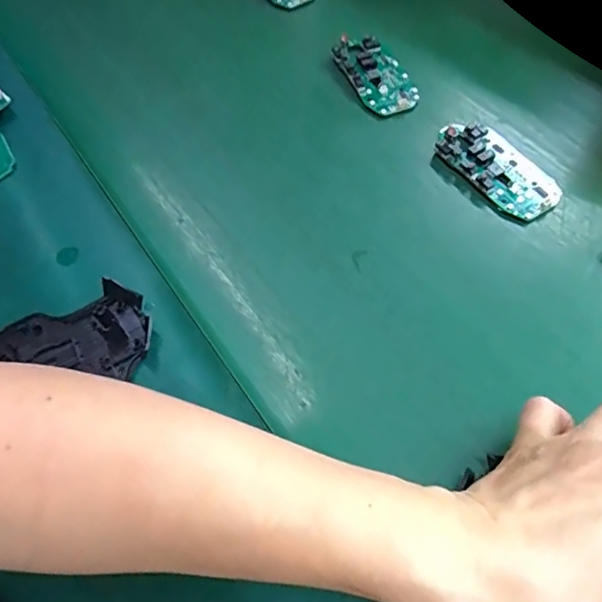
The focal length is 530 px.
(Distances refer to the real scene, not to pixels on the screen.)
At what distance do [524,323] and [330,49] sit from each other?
0.909 ft

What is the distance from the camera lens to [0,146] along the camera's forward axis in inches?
15.96

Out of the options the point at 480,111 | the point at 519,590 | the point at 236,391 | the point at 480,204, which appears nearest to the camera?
the point at 519,590

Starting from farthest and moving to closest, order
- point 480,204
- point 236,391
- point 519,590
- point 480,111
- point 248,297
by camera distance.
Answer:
point 480,111, point 480,204, point 248,297, point 236,391, point 519,590

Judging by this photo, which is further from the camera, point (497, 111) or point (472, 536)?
point (497, 111)

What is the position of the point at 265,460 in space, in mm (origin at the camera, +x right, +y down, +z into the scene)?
(-13, 57, 190)

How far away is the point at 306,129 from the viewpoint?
416 mm

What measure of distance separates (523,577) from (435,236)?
0.739ft

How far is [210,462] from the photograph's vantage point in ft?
0.595

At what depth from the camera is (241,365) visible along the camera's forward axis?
1.014ft

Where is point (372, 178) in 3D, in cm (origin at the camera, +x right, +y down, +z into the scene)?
(5.2, -8.9, 38.5)

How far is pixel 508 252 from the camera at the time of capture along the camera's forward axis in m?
0.348

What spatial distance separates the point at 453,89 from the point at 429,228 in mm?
144

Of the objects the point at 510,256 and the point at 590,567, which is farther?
the point at 510,256

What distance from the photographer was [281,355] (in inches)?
12.31

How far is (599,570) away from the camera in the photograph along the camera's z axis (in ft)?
0.588

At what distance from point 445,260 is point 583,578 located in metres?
0.207

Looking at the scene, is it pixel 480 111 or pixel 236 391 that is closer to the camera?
pixel 236 391

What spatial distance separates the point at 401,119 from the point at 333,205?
0.101 meters

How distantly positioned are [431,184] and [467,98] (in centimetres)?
10.1

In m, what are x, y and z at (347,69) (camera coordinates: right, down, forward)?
(0.038, -0.191, 0.435)

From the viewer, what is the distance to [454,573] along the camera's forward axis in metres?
0.176

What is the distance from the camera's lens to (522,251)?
348 millimetres
